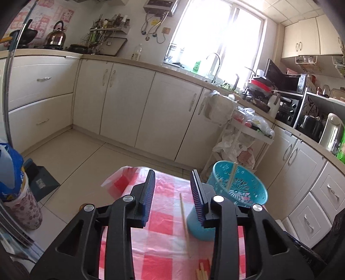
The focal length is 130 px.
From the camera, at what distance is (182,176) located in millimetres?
1133

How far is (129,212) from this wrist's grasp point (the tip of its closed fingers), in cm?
6.8

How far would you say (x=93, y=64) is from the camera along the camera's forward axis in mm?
855

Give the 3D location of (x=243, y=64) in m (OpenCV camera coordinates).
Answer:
(0.910, -0.962, 1.302)

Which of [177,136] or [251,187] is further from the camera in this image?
[177,136]

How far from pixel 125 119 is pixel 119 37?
109.7 centimetres

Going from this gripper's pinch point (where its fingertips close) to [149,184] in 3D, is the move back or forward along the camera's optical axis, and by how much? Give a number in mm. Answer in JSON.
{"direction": "back", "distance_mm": 31}

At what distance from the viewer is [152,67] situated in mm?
869

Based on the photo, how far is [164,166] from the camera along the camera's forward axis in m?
1.176

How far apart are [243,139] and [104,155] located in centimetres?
106.3

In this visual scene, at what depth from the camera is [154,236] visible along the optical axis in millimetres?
213

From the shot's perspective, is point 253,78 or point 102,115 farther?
point 253,78

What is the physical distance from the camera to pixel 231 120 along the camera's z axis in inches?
32.73

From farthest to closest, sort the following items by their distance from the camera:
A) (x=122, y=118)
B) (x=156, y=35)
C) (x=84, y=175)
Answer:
(x=156, y=35)
(x=122, y=118)
(x=84, y=175)

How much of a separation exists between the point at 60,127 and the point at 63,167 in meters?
0.474

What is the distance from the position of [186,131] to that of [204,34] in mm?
1275

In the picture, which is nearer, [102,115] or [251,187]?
[251,187]

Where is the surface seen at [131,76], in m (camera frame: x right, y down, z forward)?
(-0.305, -0.484, 0.902)

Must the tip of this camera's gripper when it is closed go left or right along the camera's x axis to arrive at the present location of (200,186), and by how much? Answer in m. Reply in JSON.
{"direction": "right", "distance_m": 0.022}

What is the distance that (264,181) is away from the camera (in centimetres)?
87.6

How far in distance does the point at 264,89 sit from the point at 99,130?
163.5 cm

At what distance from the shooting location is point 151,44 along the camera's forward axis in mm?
1212

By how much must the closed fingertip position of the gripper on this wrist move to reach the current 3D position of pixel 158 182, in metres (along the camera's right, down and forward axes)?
(-0.037, 0.087, 0.238)

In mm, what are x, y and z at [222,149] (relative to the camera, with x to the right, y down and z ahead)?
(349, 67, 864)

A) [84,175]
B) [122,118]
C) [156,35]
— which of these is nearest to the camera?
[84,175]

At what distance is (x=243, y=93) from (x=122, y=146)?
4.478 feet

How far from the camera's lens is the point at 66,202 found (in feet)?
1.661
